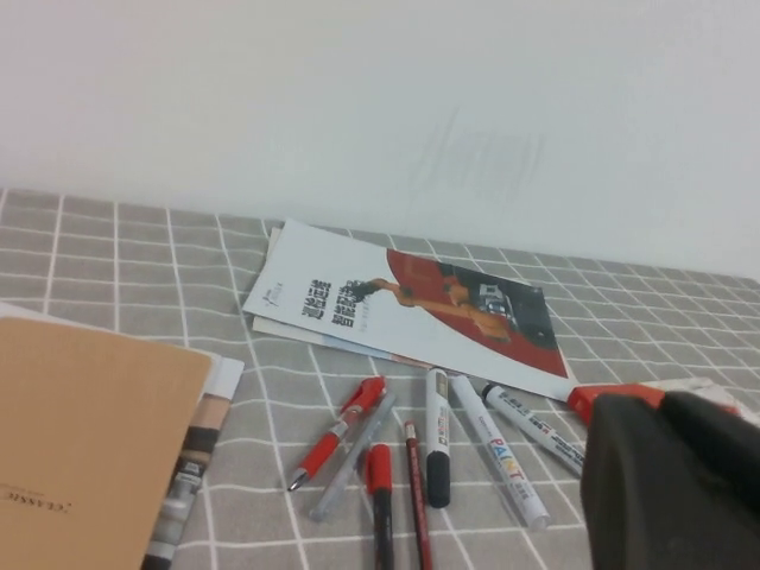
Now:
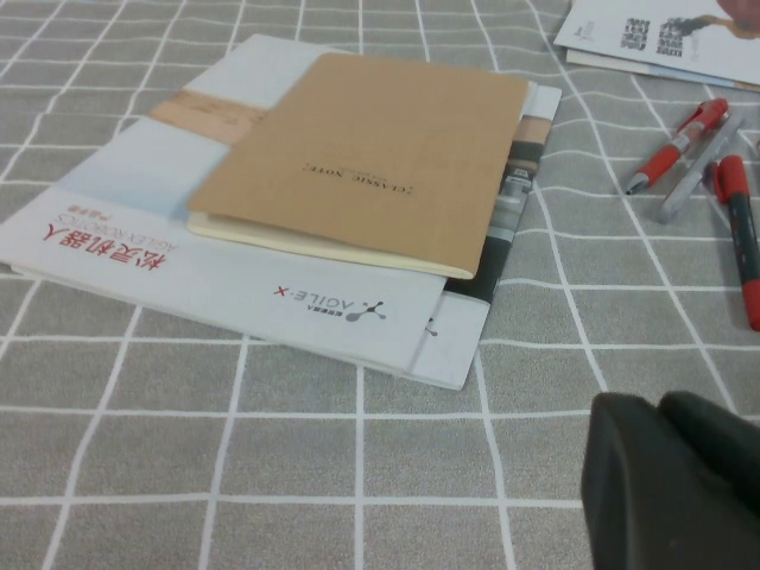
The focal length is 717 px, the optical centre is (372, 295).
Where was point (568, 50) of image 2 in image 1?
[255, 317]
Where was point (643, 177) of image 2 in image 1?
[303, 471]
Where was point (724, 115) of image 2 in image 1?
[383, 391]
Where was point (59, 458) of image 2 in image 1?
out of view
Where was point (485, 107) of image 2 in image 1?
[164, 391]
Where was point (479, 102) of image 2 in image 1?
[158, 385]
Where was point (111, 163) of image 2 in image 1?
out of view
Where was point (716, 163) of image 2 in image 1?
[368, 450]
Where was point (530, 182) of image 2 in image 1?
[199, 479]
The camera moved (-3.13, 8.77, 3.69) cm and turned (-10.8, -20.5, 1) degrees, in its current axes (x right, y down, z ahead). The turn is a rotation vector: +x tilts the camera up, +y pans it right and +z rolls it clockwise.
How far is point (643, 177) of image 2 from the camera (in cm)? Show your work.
Match in image 1: (303, 471)
Lens distortion: small
Without the rotation = (303, 471) rotated by (10.8, 20.5, -1) degrees = (565, 333)
Parallax in y = 333 - 177 = 156 px
Pixels from centre = 333 - 295 = 38 px
Depth = (focal length * move down - pixels from centre * move ahead) / parallax = (717 * 8.77 - 38 * 3.69) / 156 = (6288.09 - 140.22) / 156 = 6147.87 / 156 = 39.4 cm
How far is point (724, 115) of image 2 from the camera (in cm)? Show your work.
Match in image 1: (383, 391)
Lens distortion: small
Without the rotation = (383, 391) rotated by (10.8, 20.5, -1) degrees = (653, 253)
Parallax in y = 253 - 115 = 138 px
Pixels from centre = 253 - 295 = -42 px
Depth = (focal length * move down - pixels from centre * move ahead) / parallax = (717 * 8.77 - (-42) * 3.69) / 138 = (6288.09 - (-154.98)) / 138 = 6443.07 / 138 = 46.7 cm
